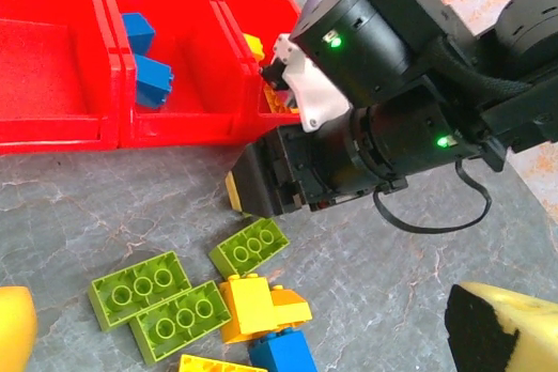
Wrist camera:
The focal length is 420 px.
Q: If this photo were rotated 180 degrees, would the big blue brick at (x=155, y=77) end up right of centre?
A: yes
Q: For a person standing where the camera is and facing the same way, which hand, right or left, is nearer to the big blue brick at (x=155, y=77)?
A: left
